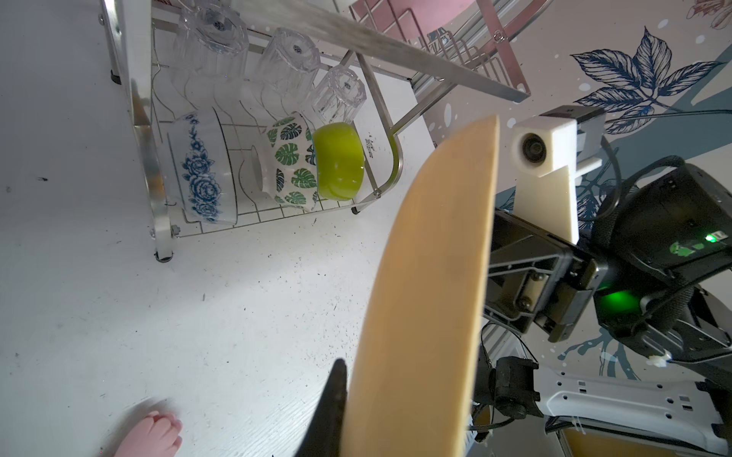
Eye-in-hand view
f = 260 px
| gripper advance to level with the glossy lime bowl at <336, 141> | 0.293 m |
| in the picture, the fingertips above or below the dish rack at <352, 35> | below |
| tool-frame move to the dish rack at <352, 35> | 0.004 m to the left; 0.105 m up; 0.067 m forward |
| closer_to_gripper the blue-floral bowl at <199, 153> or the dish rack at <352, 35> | the dish rack |
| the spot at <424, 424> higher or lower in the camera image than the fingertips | lower |
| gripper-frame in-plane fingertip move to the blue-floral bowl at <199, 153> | 0.141 m to the left; 0.038 m up |
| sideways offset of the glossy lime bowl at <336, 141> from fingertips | 0.033 m to the left |
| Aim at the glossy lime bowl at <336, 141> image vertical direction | up |
